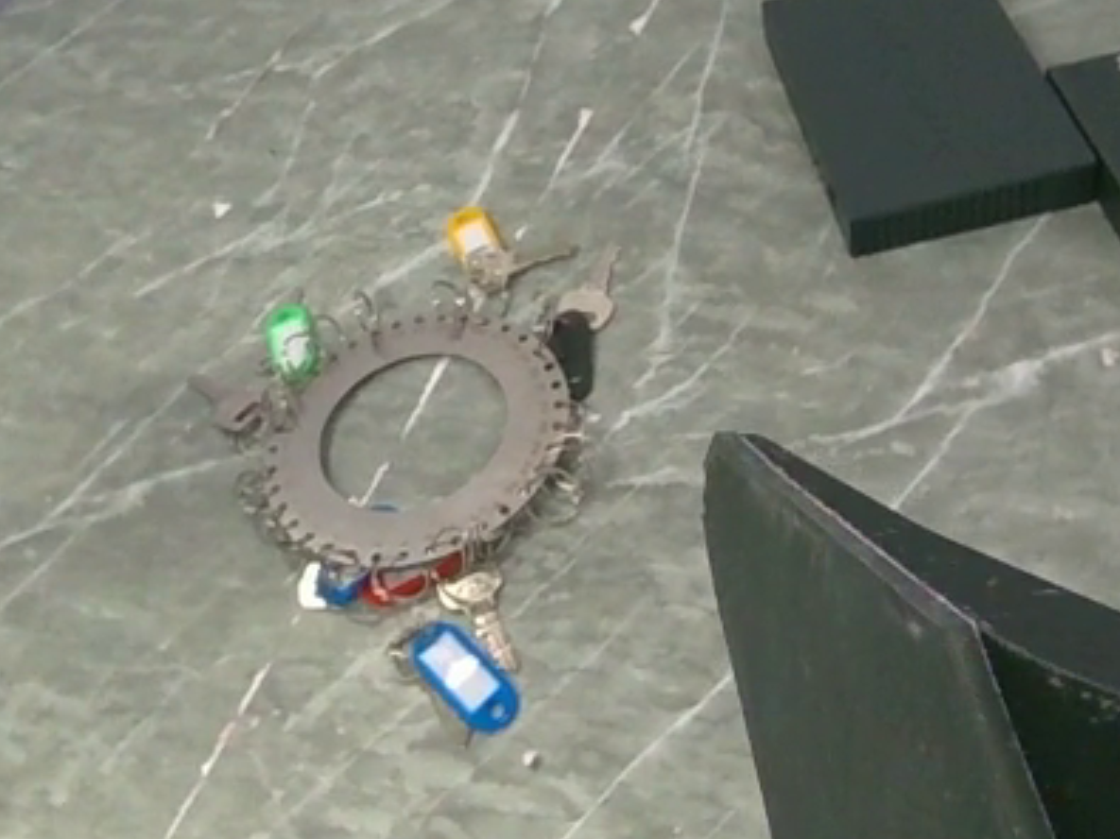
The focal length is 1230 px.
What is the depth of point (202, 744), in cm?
48.2
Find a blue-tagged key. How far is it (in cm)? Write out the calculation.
Pixel: (460, 676)
Edge pixels: (421, 630), (506, 724)
Apparent size = √((506 − 421)² + (724 − 630)²) = 127 px
True size ≈ 4.8 cm
Distance from the camera = focal length × true size / apparent size = 1230 × 4.8 / 127 = 46.5 cm
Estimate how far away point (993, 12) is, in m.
0.56
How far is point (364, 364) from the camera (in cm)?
58.1
